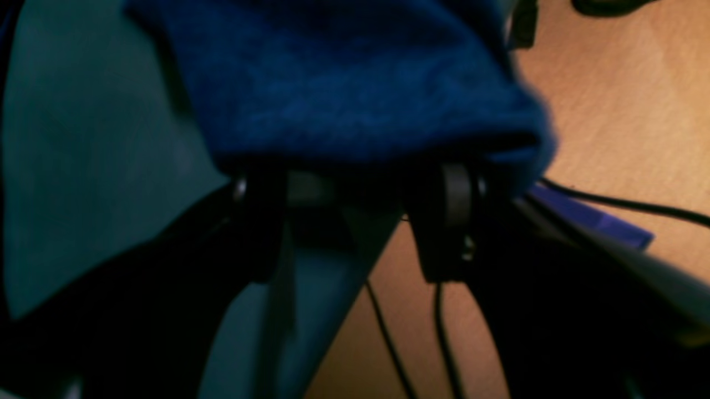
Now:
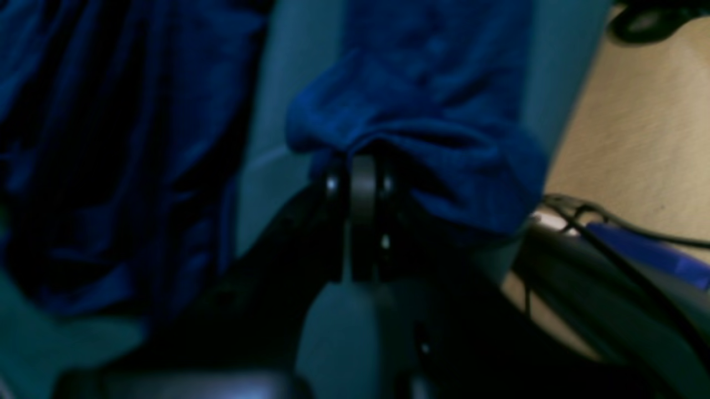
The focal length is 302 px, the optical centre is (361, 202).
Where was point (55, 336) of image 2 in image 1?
out of view
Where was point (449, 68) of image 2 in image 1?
out of view
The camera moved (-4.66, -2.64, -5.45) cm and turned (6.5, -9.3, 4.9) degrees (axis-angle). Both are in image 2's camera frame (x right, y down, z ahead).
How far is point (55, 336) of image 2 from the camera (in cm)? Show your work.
Same point in image 1: out of view, so can't triangulate
Estimated depth ~ 22.9 cm
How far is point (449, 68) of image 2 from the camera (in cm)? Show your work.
Same point in image 1: out of view, so can't triangulate
Estimated depth ~ 14.3 cm
